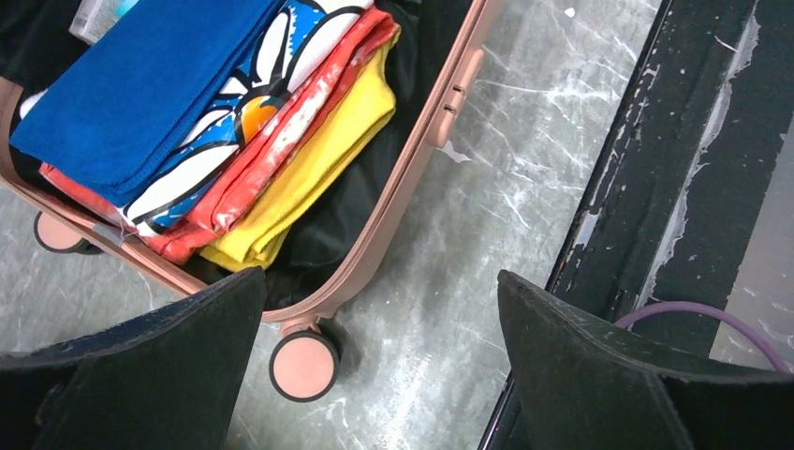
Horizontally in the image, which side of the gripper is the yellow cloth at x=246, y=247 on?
Left.
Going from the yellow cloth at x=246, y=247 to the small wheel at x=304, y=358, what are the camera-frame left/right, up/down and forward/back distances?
0.047 m right; 0.086 m down; 0.005 m back.
